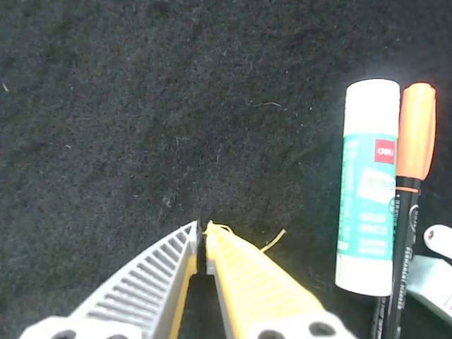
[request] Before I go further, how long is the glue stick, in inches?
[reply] 3.2in
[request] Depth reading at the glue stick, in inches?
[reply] 5.0in
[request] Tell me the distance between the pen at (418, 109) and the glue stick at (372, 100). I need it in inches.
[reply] 0.9in
